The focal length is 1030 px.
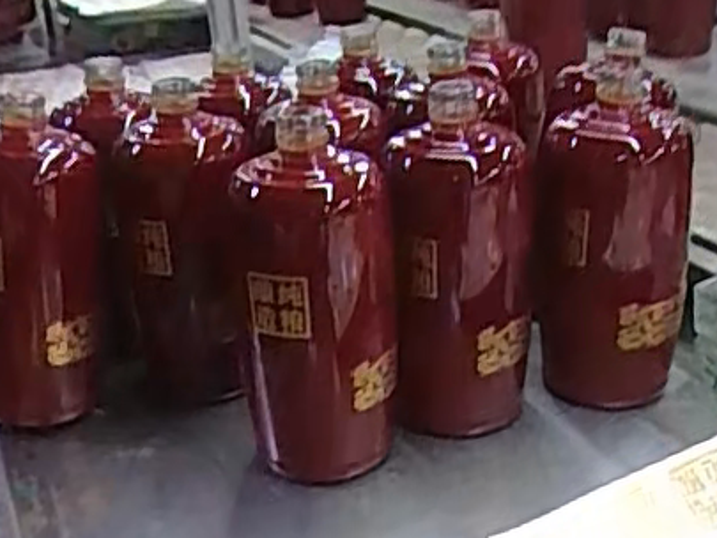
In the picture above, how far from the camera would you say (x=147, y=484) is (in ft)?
1.887

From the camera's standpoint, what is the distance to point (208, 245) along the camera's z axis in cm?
58.6

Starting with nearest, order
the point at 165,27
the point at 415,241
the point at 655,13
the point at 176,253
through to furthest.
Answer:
the point at 415,241 → the point at 176,253 → the point at 655,13 → the point at 165,27

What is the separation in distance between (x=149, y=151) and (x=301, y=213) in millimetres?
146

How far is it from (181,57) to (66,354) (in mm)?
1111

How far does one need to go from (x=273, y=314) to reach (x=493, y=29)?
1.186 ft

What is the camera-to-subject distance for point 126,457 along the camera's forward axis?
1.955ft

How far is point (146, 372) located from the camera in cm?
72.4

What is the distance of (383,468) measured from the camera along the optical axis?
560 mm

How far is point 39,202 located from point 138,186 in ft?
0.235

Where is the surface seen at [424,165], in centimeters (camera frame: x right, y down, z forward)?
(3.5, -5.5, 54.5)

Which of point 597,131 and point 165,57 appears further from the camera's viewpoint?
point 165,57

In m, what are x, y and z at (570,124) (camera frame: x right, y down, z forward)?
(0.122, -0.083, 0.591)

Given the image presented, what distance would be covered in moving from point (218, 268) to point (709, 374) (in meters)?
0.304

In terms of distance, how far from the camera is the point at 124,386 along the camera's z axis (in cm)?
74.2

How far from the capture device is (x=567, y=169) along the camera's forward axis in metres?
0.567

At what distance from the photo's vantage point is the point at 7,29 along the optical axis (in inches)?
63.09

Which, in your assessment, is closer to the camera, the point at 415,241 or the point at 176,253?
the point at 415,241

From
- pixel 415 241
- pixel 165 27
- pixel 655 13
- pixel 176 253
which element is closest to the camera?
pixel 415 241

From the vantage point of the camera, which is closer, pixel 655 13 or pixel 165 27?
pixel 655 13

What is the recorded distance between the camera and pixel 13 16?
1.614m

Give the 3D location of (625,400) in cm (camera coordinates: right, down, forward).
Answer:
(16.0, 7.9, 61.4)

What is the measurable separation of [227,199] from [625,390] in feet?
0.870
